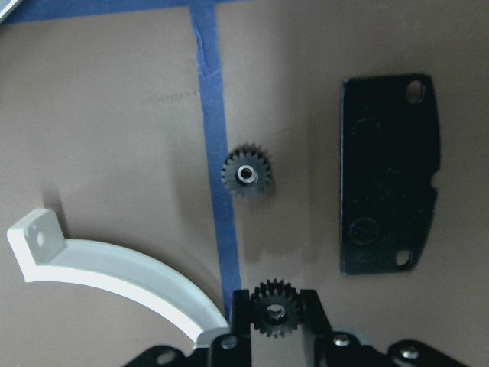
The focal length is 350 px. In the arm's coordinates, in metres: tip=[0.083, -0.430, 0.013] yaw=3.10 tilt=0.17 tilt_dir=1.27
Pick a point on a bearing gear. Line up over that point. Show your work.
Bearing gear: at (275, 316)
Spot straight below the gripper: (274, 311)
Error right in the picture ~ 0.001 m
Error up in the picture ~ 0.008 m
Picture right, in the arm's axes = (cos(yaw), sin(yaw)) = (cos(3.10), sin(3.10)) = (-0.999, 0.042)
Picture up, in the arm's axes = (-sin(yaw), cos(yaw)) = (-0.042, -0.999)
Move = error right * picture right + error up * picture up = 0.001 * (-0.999, 0.042) + 0.008 * (-0.042, -0.999) = (-0.001, -0.008) m
New position = tip + move = (0.083, -0.430) + (-0.001, -0.008) = (0.082, -0.438) m
Distance to move = sqrt((-0.001)**2 + (-0.008)**2) = 0.008 m
Already lined up (within 0.02 m)? 0.008 < 0.02, so yes
